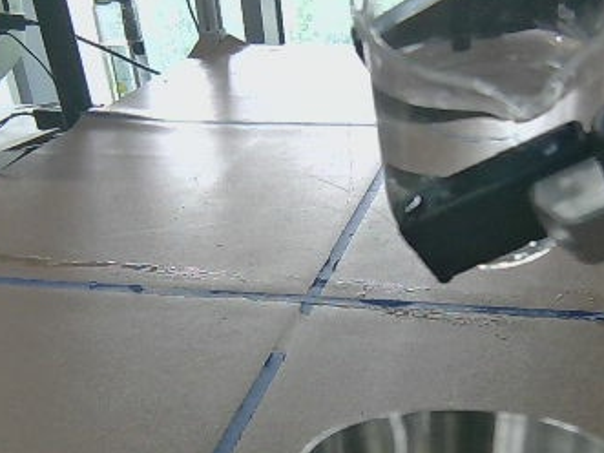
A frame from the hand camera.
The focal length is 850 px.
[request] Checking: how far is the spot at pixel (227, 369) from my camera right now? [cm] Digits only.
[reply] 53.9
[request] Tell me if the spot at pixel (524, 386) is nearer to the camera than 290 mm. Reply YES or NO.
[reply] NO
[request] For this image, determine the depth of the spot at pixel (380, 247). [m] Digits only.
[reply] 0.682
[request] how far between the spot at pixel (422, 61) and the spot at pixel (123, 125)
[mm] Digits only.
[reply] 919
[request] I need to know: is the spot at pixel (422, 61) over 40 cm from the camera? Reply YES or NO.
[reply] NO
